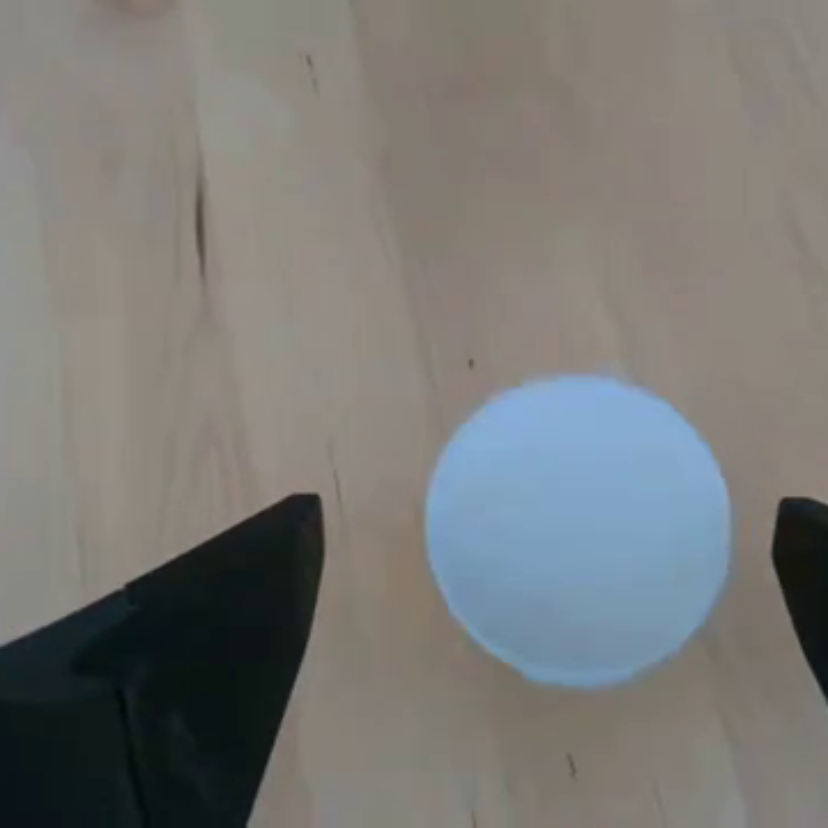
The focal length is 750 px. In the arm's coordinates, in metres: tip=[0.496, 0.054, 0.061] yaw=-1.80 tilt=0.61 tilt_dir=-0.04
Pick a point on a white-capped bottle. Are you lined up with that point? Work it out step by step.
White-capped bottle: pixel (578, 530)
Spot straight below the gripper: (553, 536)
Offset right in the picture ~ 0.004 m
Offset up in the picture ~ 0.001 m
Picture right, in the arm's axes = (cos(yaw), sin(yaw)) = (cos(-1.80), sin(-1.80)) = (-0.227, -0.974)
Picture up, in the arm's axes = (-sin(yaw), cos(yaw)) = (0.974, -0.227)
Move = offset right * picture right + offset up * picture up = 0.004 * (-0.227, -0.974) + 0.001 * (0.974, -0.227) = (0.000, -0.004) m
Goal = tip + move = (0.496, 0.054) + (0.000, -0.004) = (0.496, 0.050) m
Length of the move = sqrt(0.000**2 + (-0.004)**2) = 0.004 m
Lined up (within 0.02 m)? 0.004 < 0.02, so yes
